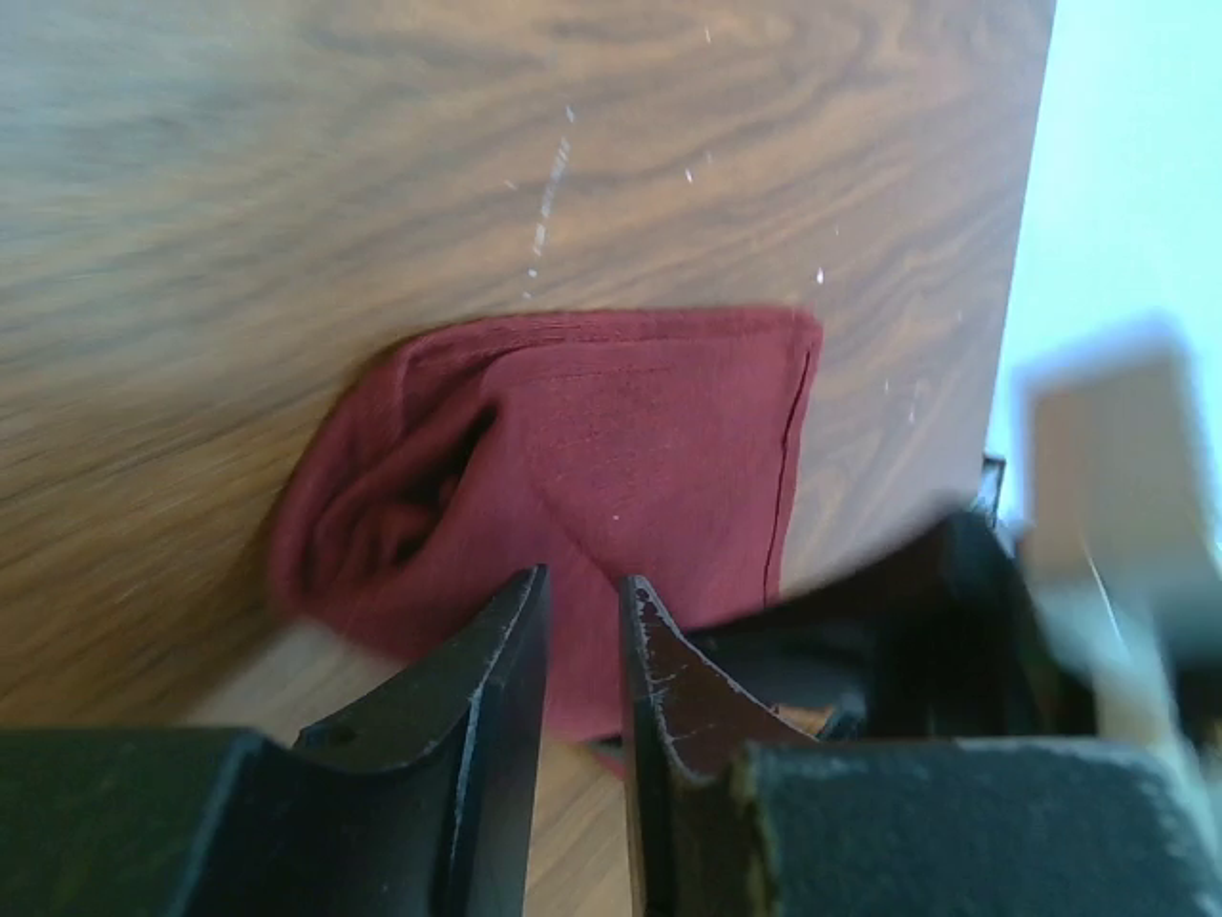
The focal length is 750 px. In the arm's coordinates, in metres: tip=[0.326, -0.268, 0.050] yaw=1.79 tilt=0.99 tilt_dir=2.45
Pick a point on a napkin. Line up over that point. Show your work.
Napkin: pixel (631, 440)
Going straight down, the gripper lands at: (469, 542)
Error right in the image ~ 0.066 m
Error up in the image ~ 0.009 m
Image right, in the arm's axes = (cos(yaw), sin(yaw)) = (cos(1.79), sin(1.79)) = (-0.217, 0.976)
Image up, in the arm's axes = (-sin(yaw), cos(yaw)) = (-0.976, -0.217)
Move = error right * image right + error up * image up = 0.066 * (-0.217, 0.976) + 0.009 * (-0.976, -0.217) = (-0.023, 0.062) m
Target = tip + move = (0.326, -0.268) + (-0.023, 0.062) = (0.303, -0.206) m
Length of the move = sqrt((-0.023)**2 + 0.062**2) = 0.066 m
Lined up before moving (within 0.02 m)? 0.066 >= 0.02, so no
